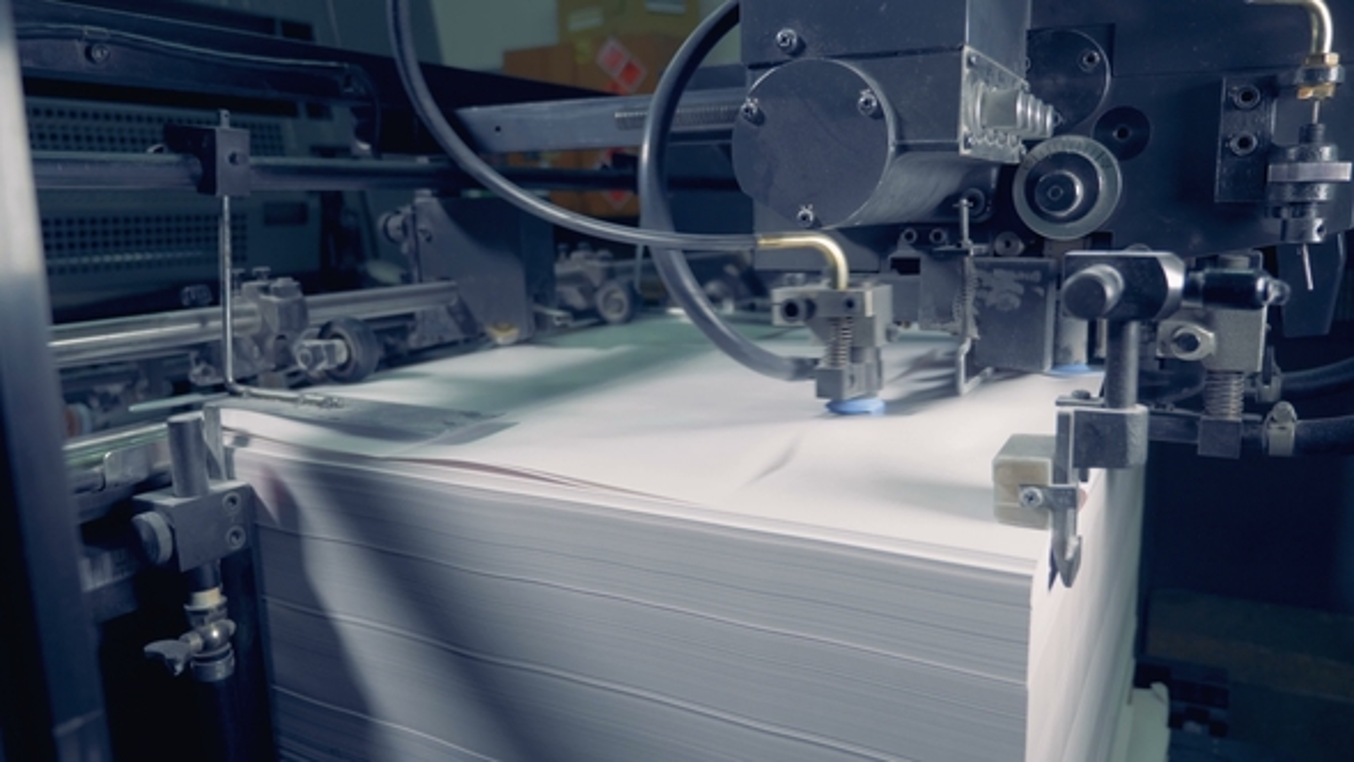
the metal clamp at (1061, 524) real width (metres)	0.012
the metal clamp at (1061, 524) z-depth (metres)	0.733
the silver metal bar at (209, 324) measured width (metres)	0.022
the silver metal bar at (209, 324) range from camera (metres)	1.065
